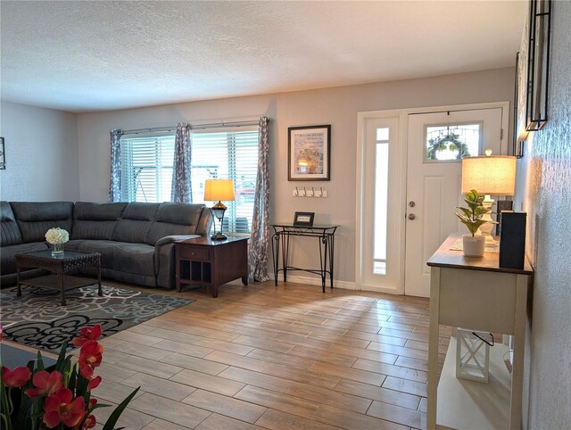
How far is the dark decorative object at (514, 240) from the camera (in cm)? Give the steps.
Edges: (513, 211), (511, 269)
True size ≈ 26.3 cm
Size in pixels = sqrt((513 - 511)^2 + (269 - 211)^2) = 58 px
Focal length ≈ 400 px
Distance = focal length * true size / size in pixels = 400 * 26.3 / 58 = 181.4 cm
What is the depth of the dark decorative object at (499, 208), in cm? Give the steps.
Edges: (499, 200), (498, 234)
True size ≈ 27.6 cm
Size in pixels = sqrt((499 - 498)^2 + (234 - 200)^2) = 34 px
Distance = focal length * true size / size in pixels = 400 * 27.6 / 34 = 324.7 cm
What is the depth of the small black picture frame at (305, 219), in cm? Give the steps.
Edges: (293, 219), (313, 219)
True size ≈ 25.3 cm
Size in pixels = 313 - 293 = 20 px
Distance = focal length * true size / size in pixels = 400 * 25.3 / 20 = 506.0 cm
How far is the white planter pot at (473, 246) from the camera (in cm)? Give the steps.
Edges: (475, 234), (475, 257)
True size ≈ 12.0 cm
Size in pixels = 257 - 234 = 23 px
Distance = focal length * true size / size in pixels = 400 * 12.0 / 23 = 208.7 cm
